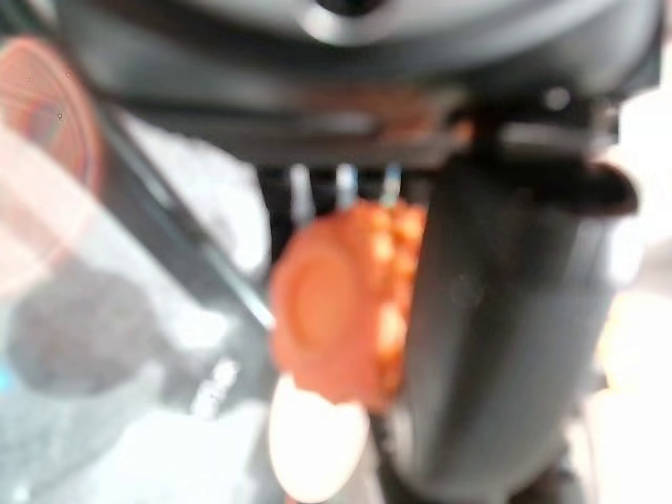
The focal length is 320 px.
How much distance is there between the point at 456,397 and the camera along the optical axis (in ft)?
0.205

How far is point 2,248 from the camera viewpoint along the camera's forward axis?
0.202 m

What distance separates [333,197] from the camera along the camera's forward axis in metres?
0.122

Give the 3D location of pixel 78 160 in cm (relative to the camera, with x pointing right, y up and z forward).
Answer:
(-20.9, 8.0, 24.2)

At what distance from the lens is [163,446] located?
265mm

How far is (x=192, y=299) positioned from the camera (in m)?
0.302

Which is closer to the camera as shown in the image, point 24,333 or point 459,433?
point 459,433

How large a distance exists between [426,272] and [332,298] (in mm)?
54

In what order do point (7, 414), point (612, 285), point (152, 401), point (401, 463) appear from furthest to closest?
point (152, 401), point (7, 414), point (401, 463), point (612, 285)

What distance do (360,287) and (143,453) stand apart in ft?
0.876

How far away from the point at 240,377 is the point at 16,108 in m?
0.280

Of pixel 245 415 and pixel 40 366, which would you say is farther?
pixel 245 415

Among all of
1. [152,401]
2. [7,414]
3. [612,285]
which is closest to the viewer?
[612,285]

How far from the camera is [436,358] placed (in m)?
0.064

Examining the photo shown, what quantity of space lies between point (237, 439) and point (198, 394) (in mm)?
66

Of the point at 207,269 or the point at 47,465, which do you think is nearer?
the point at 47,465

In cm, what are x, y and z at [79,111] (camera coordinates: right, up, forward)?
(-20.7, 11.6, 24.0)

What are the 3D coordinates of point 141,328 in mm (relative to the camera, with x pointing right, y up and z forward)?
(-174, -53, 263)

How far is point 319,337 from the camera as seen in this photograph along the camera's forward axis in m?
0.115

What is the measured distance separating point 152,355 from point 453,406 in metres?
0.281

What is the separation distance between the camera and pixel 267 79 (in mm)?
45

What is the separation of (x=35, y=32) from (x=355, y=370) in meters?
0.320

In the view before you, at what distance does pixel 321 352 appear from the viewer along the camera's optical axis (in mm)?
112
